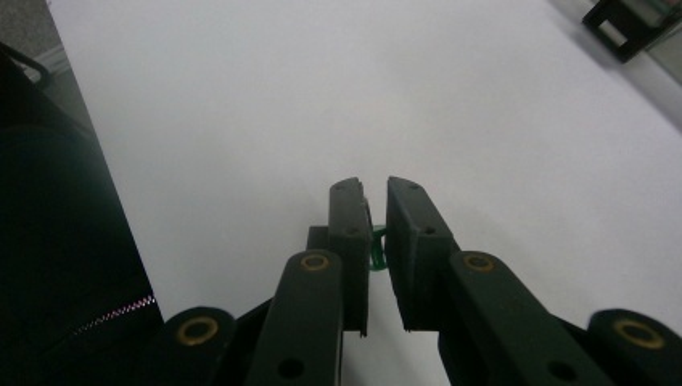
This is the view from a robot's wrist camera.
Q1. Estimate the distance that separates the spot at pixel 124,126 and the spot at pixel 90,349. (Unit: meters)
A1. 0.11 m

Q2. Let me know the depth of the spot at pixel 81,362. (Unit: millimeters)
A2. 159 mm

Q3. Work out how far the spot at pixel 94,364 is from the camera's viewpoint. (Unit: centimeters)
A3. 16 cm

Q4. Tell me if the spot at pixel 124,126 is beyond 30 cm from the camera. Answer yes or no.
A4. No

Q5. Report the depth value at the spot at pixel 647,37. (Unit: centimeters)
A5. 14 cm

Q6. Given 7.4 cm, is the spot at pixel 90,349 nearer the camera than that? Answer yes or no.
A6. No

